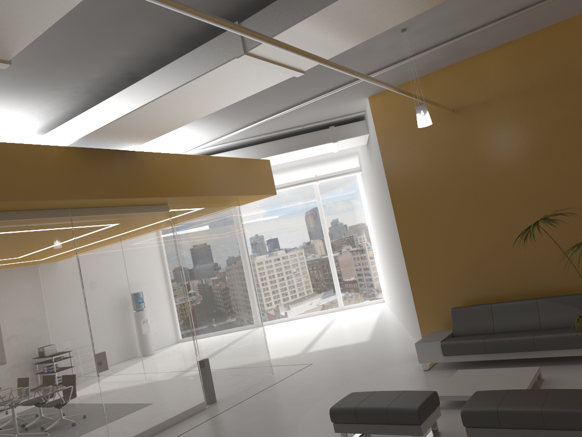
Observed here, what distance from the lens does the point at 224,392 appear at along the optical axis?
8.27 meters

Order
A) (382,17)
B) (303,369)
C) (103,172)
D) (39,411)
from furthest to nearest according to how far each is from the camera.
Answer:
(303,369) > (103,172) > (39,411) > (382,17)

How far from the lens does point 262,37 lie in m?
3.99

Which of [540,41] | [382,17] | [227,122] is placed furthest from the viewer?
[227,122]

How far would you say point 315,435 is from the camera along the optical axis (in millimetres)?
5750

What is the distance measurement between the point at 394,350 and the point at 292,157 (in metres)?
4.41

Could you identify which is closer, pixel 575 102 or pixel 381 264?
pixel 575 102

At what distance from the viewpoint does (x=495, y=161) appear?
302 inches

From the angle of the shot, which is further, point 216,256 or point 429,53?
point 216,256

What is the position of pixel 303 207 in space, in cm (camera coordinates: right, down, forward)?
(43, -35, 1696)

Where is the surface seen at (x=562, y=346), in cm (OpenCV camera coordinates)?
(340, 160, 632)

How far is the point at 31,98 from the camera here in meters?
5.96

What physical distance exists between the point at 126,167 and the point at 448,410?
204 inches

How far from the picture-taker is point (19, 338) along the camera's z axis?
5914 millimetres

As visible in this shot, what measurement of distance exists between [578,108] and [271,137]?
5.45 meters

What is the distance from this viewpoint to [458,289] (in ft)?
26.6

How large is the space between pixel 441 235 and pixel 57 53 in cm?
607

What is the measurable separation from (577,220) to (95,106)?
6.65m

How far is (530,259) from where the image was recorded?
747 centimetres

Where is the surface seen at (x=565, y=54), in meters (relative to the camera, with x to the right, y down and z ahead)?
(3.85, -2.30, 7.07)

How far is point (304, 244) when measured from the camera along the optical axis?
664 inches

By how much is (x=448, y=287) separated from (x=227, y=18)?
5469mm

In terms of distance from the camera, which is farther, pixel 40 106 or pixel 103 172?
pixel 103 172
